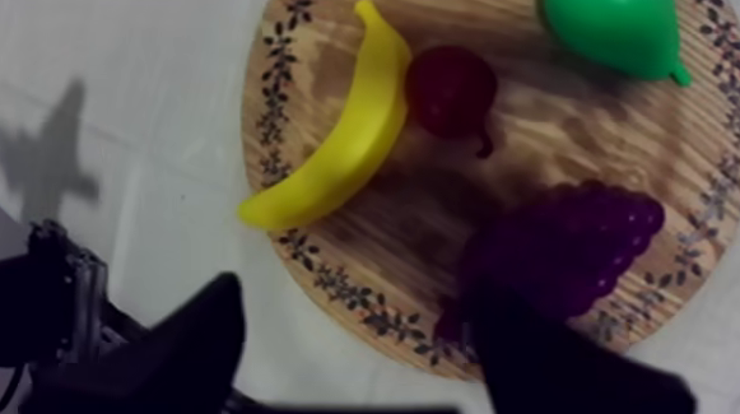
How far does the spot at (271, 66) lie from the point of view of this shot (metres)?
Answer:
The spot at (271, 66) sits about 0.298 m away.
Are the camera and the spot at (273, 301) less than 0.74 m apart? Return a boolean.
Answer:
True
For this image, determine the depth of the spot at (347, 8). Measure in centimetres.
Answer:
I'd say 28.3 cm.
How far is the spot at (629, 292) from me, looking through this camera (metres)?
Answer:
That's 0.245 m.
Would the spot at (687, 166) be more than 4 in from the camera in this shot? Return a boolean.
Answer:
True
